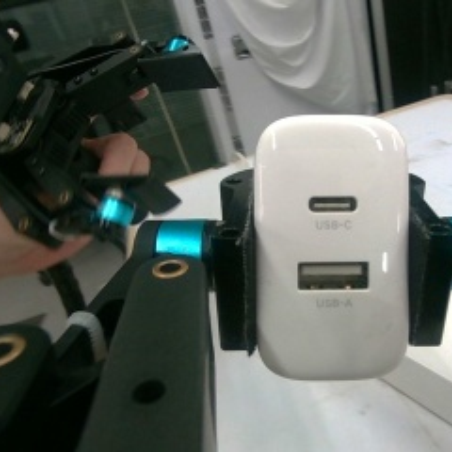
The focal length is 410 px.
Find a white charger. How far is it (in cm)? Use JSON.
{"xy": [332, 161], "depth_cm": 9.1}
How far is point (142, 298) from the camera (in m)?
0.07
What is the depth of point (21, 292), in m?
1.65
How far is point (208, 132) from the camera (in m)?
1.85
